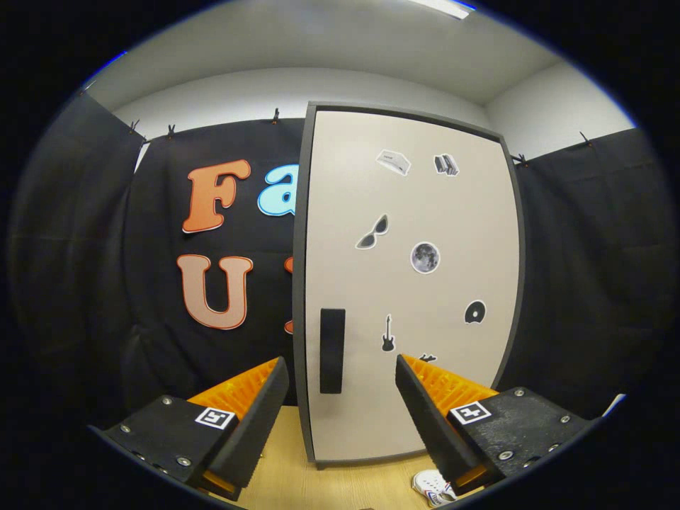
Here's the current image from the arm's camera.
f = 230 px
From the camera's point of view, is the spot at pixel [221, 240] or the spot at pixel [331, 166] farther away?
Probably the spot at pixel [221, 240].
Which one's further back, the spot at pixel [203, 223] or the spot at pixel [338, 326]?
I think the spot at pixel [203, 223].
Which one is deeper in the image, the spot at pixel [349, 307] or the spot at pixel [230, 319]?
That's the spot at pixel [230, 319].
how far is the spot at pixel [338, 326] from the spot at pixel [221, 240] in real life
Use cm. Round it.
They're about 58 cm apart.
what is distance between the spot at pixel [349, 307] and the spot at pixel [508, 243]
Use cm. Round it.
About 26 cm apart.
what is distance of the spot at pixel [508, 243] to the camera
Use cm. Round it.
Its depth is about 28 cm.
